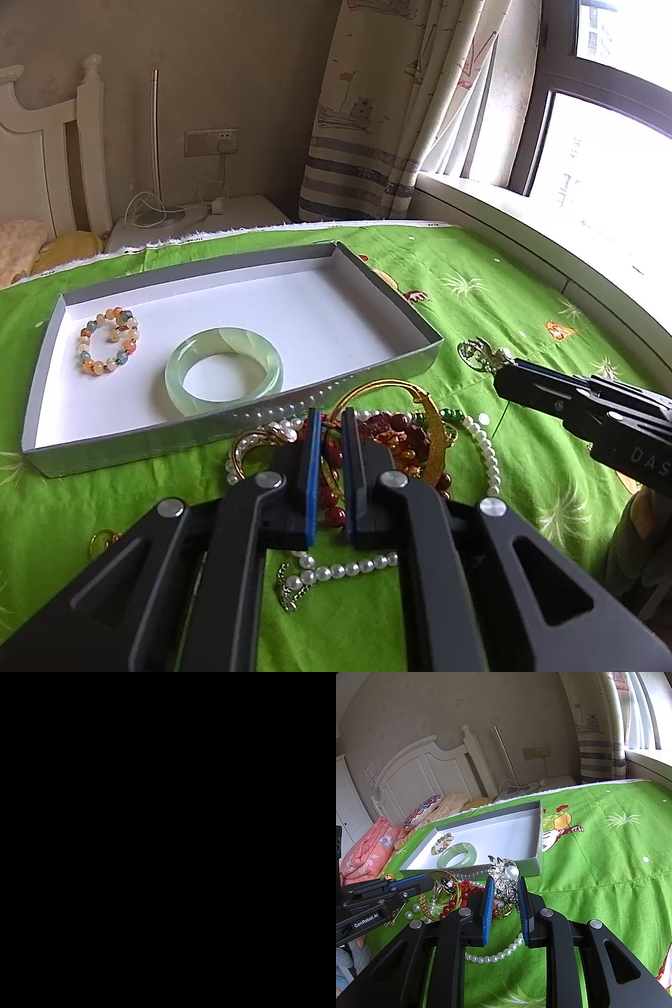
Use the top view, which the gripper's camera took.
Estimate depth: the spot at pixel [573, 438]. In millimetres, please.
Depth: 200 millimetres.
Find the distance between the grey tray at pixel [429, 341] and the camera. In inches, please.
Estimated at 9.3 inches.
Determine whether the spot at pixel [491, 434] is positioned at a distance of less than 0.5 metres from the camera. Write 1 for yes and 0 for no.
1
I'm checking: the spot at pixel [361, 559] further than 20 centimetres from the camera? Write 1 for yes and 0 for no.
0
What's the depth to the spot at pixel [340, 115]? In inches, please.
It's 26.3 inches away.
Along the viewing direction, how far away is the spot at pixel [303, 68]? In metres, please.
The spot at pixel [303, 68] sits about 0.762 metres away.
